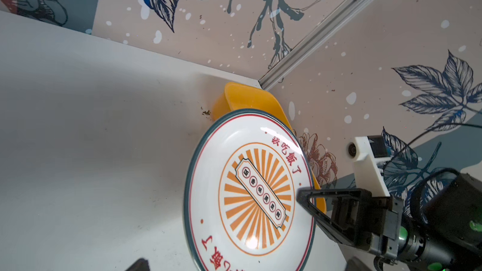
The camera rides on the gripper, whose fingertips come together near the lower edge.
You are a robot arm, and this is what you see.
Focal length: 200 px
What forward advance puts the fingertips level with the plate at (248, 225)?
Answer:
~0.091 m
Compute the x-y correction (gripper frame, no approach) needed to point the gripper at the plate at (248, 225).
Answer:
right by 0.004 m, then down by 0.067 m
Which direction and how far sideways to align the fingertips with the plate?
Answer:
right by 0.004 m
